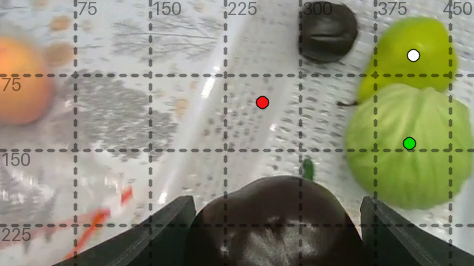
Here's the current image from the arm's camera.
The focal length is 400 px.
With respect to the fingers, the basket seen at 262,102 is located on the left.
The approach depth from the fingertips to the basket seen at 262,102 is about 18 cm.
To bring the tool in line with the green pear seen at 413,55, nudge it right.
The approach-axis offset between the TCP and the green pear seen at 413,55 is 19 cm.
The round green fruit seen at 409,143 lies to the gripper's right.
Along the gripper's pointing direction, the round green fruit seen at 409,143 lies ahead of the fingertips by 10 cm.
